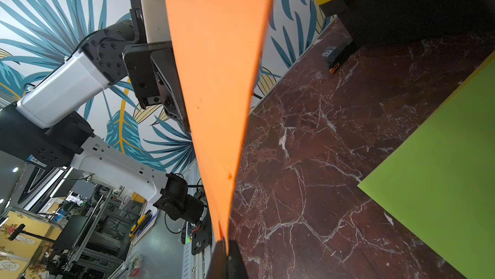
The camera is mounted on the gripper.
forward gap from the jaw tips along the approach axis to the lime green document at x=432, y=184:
11.0 cm
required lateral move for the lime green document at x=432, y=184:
Right
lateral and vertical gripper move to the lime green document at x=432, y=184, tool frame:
Right: 23.5 cm / down: 4.6 cm
